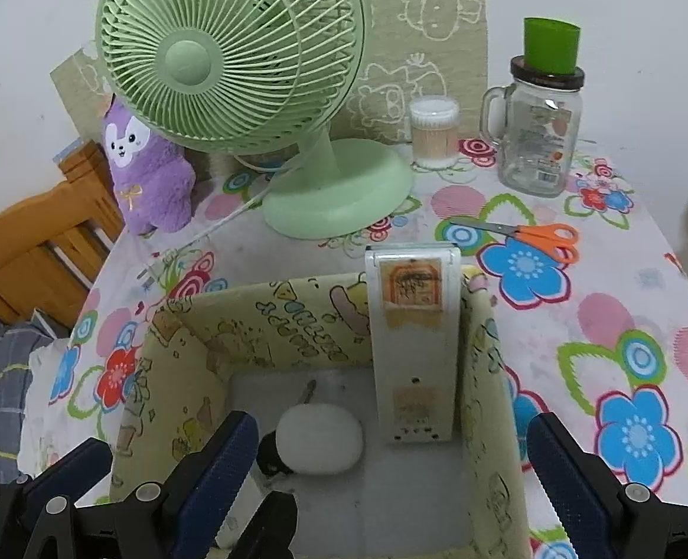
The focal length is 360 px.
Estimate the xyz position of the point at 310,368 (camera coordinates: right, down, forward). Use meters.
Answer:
(-0.024, 0.061, 0.247)

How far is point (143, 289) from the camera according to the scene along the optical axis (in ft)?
1.268

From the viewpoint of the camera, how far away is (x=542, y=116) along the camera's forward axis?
27.5 centimetres

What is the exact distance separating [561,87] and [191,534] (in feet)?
1.202

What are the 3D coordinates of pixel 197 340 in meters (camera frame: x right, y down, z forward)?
(-0.100, 0.039, 0.230)

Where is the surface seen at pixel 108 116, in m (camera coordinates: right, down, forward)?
(-0.315, -0.220, 0.371)

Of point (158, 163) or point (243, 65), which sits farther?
point (158, 163)

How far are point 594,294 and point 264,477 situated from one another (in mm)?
293

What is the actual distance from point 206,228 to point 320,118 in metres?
0.236

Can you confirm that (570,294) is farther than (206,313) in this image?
Yes

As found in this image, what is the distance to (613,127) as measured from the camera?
1.280 ft

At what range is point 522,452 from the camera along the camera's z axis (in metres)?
0.194

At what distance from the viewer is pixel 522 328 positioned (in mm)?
250

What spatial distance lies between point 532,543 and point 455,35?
48.9 centimetres

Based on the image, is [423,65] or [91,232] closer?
[423,65]

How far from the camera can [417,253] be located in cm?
15.9

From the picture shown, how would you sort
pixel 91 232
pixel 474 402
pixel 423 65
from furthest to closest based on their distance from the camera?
pixel 91 232 > pixel 423 65 > pixel 474 402

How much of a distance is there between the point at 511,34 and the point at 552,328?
0.348 metres

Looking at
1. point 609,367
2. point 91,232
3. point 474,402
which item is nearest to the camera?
point 474,402

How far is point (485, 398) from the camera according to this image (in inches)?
5.53

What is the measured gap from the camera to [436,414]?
0.190 metres

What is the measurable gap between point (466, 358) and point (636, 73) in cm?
48.8

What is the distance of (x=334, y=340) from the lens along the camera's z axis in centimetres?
22.2
